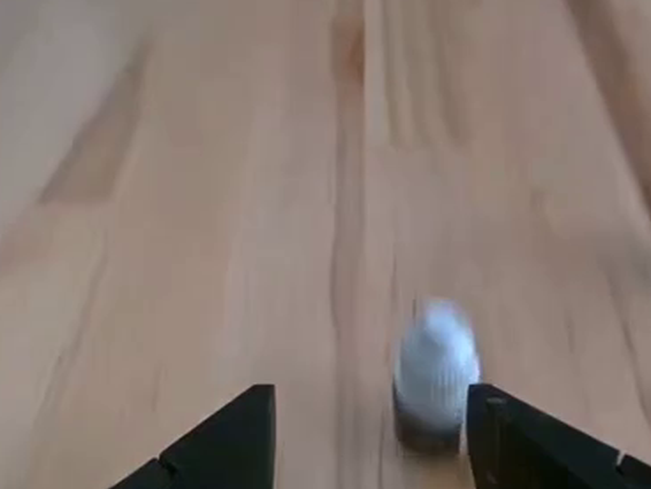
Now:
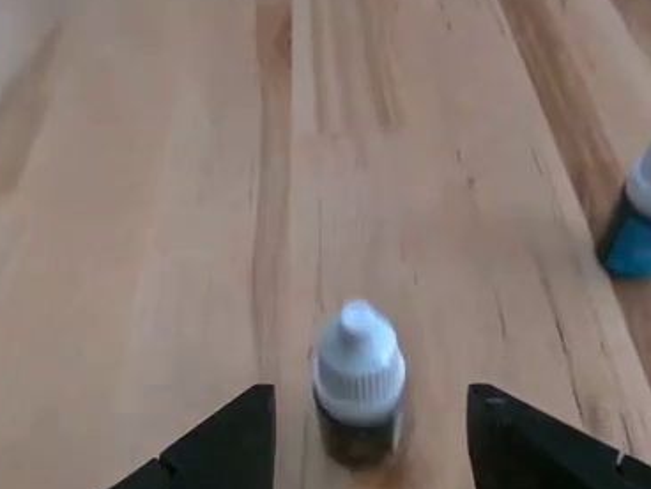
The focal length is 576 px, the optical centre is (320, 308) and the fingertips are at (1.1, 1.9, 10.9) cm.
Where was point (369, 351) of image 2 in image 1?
[445, 351]
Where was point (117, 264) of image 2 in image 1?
[206, 267]
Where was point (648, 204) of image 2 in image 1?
out of view
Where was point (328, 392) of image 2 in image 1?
[408, 387]
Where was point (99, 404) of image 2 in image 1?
[193, 394]
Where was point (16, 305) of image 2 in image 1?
[116, 302]
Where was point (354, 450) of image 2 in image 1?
[428, 444]
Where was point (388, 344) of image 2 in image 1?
[463, 345]
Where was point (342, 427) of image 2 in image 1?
[419, 421]
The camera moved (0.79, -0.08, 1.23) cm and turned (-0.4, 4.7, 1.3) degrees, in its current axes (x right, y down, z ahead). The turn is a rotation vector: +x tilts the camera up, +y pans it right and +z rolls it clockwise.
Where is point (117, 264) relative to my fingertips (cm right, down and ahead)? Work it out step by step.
In image 1: (206, 267)
Lens distortion: small
Without the rotation = (206, 267) rotated by (0.4, -4.7, -1.3) degrees = (155, 265)
Parallax in x = 155 - 117 = 38 px
Pixels from centre = 155 - 320 = -165 px
Depth = (focal length · move right - pixels from centre · move ahead) / parallax = (576 · 0.79 - (-165) · 1.23) / 38 = (455.04 - (-202.95)) / 38 = 657.99 / 38 = 17.3 cm
Right of the camera = (x - centre x) · depth / focal length = (117 - 320) · 17.3 / 576 = -6.1 cm
Down from the camera = (y - centre y) · depth / focal length = (264 - 308) · 17.3 / 576 = -1.3 cm
From the fingertips = (right, down, depth) - fingertips = (-6.1, -1.3, 17.3) - (1.1, 1.9, 10.9) = (-7.2, -3.2, 6.4) cm
Between the fingers? no
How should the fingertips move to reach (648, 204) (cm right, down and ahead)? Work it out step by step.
In image 1: out of view, so can't triangulate
Estimated depth ≈ 13.6 cm
Right of the camera = (x - centre x) · depth / focal length = (648 - 320) · 13.6 / 576 = 7.7 cm
Down from the camera = (y - centre y) · depth / focal length = (204 - 308) · 13.6 / 576 = -2.5 cm
From the fingertips = (right, down, depth) - fingertips = (7.7, -2.5, 13.6) - (1.1, 1.9, 10.9) = (6.6, -4.4, 2.7) cm
Between the fingers? no
